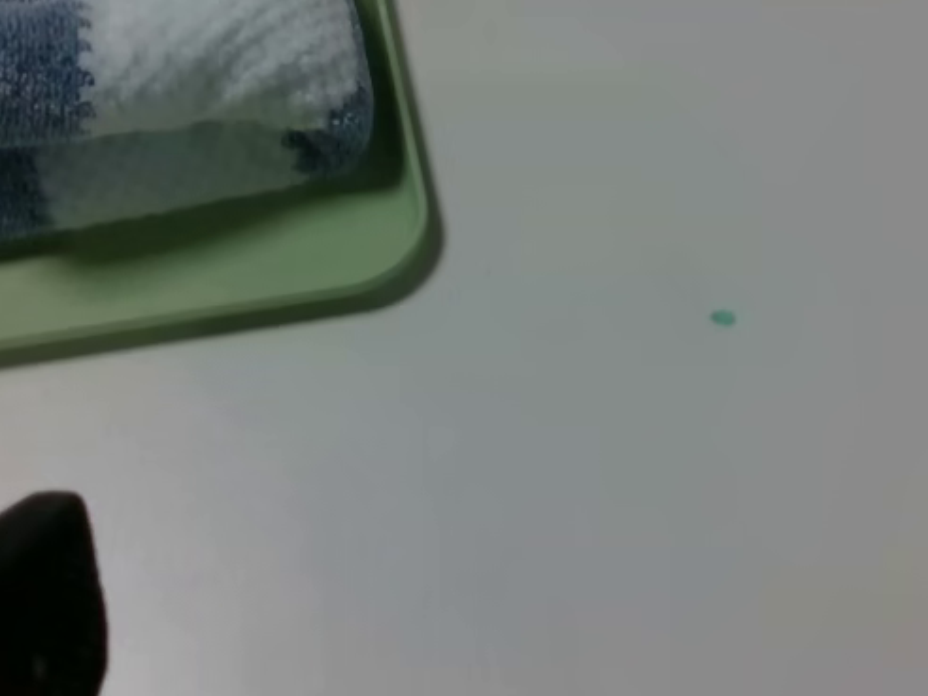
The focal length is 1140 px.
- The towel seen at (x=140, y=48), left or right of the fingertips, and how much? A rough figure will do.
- 4 inches to the left.
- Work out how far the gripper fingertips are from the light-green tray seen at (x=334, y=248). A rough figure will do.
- The fingertips are 11 inches from the light-green tray seen at (x=334, y=248).
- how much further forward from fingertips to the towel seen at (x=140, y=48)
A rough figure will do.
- Around 9 inches to go.
